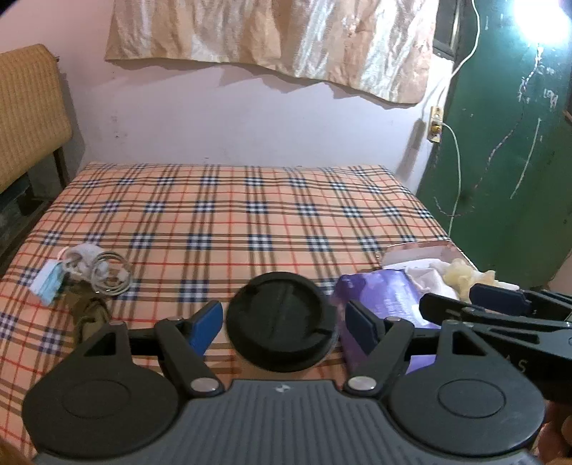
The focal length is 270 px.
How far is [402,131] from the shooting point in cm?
105.1

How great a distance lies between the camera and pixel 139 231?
406 mm

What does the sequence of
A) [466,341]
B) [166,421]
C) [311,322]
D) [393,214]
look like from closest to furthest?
[166,421], [466,341], [311,322], [393,214]

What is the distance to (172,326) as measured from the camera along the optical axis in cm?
9.1

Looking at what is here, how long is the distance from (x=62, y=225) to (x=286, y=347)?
490 millimetres

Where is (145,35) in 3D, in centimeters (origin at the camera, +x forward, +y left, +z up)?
(61.8, 49.0, 73.2)

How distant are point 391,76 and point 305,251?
91.9cm

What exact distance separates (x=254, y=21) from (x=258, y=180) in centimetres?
65.2

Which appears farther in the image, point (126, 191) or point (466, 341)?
point (126, 191)

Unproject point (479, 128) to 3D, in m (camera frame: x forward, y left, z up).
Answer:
(0.766, -0.761, 0.453)

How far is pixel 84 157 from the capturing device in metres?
0.924

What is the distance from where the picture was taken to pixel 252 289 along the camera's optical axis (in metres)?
0.206

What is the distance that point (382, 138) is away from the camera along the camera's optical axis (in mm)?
1067

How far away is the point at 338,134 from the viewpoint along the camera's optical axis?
41.08 inches

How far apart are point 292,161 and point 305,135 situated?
128 mm

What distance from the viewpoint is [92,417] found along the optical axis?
39 mm

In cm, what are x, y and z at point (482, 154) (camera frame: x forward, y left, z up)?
(77.4, -75.1, 34.4)

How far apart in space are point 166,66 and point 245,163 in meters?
0.539

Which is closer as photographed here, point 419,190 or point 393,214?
point 393,214

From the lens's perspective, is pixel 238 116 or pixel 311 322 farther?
pixel 238 116

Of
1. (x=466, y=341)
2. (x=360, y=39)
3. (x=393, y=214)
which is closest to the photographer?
(x=466, y=341)

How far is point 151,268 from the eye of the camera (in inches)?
13.96

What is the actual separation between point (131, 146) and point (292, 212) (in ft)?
2.888
